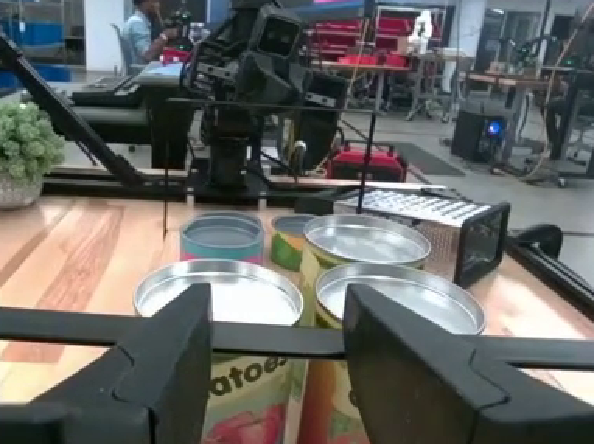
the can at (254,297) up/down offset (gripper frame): 0.046 meters down
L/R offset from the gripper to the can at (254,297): 0.002 meters left
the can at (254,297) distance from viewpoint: 0.207 meters
